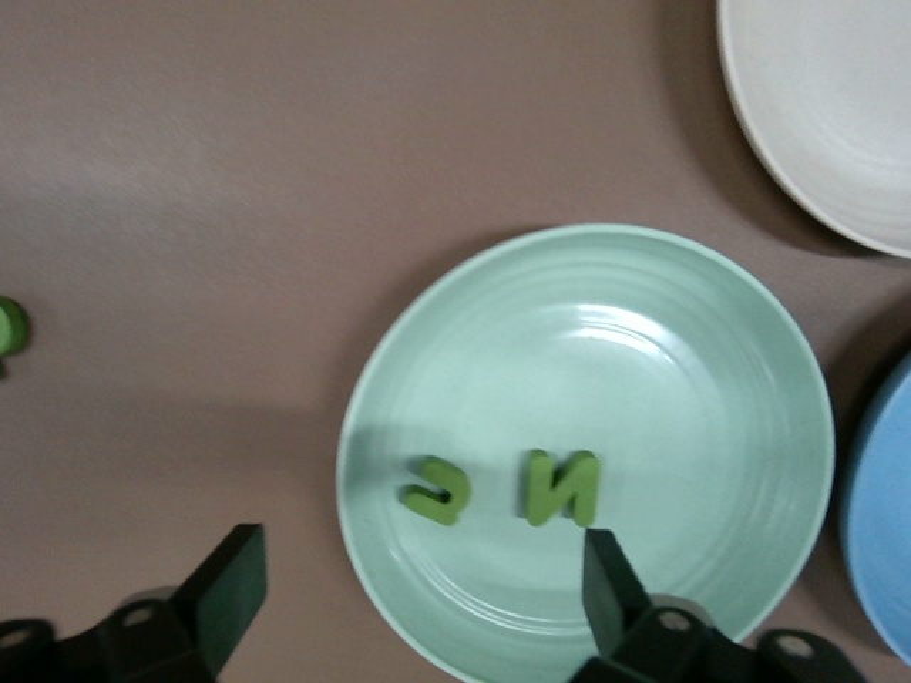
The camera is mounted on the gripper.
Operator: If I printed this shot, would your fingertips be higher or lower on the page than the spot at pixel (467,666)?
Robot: Higher
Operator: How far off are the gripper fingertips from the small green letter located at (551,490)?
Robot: 8.2 cm
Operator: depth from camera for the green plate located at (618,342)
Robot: 22.8 cm
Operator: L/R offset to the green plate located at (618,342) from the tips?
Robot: Right: 7.6 cm
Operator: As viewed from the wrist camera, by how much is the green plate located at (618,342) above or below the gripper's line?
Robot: Up: 5.9 cm
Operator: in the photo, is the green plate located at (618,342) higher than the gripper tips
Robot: Yes
